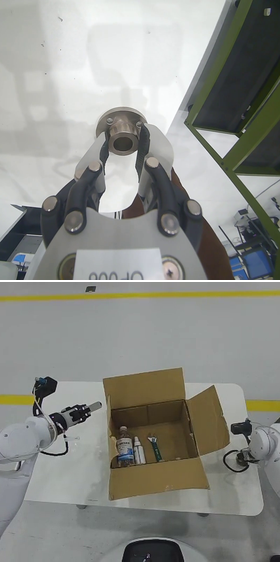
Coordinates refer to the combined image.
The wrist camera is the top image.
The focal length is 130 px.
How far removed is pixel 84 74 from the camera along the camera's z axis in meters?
0.096

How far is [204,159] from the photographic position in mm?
1128

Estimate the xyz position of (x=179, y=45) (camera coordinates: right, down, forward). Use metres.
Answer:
(0.030, -0.071, 0.093)

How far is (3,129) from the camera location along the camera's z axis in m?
0.114

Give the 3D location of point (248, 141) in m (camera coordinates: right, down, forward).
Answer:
(0.348, 0.005, 0.424)

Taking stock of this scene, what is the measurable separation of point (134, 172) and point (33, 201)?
19.7cm

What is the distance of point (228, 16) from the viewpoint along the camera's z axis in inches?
21.76

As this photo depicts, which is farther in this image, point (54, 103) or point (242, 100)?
point (242, 100)

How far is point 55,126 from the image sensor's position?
0.395ft

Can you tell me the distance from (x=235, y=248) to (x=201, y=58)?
298.7 cm

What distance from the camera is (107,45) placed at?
0.086 m

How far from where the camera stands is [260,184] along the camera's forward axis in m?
1.618

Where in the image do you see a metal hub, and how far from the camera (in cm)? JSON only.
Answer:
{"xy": [121, 133], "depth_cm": 10.9}

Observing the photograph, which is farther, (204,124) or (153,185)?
(204,124)

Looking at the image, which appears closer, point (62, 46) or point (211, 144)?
point (62, 46)

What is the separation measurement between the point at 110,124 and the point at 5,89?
9.9cm

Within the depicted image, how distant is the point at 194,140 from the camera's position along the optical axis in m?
0.983

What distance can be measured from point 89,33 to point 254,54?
30.93 inches
